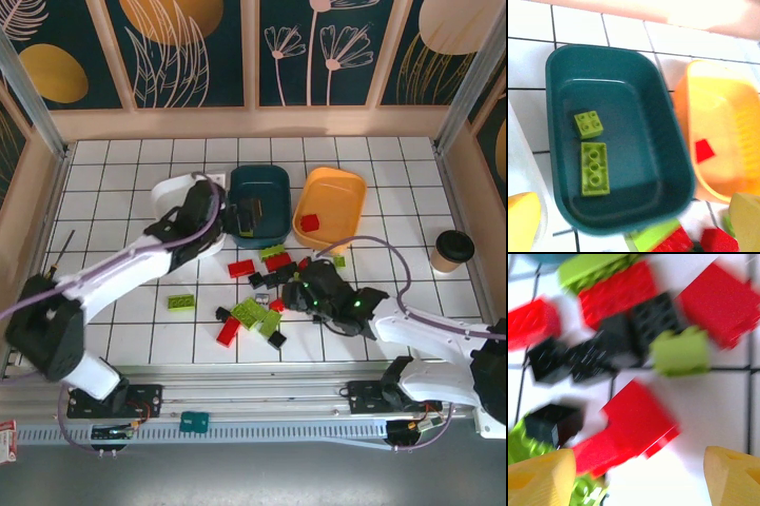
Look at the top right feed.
1. What's the z-distance of the teal bin at pixel [605, 49] from the camera, in centimetres?
30 cm
2. Is the teal bin at pixel [605, 49] small enough across to fit a 30 cm opening? (Y/N)
Y
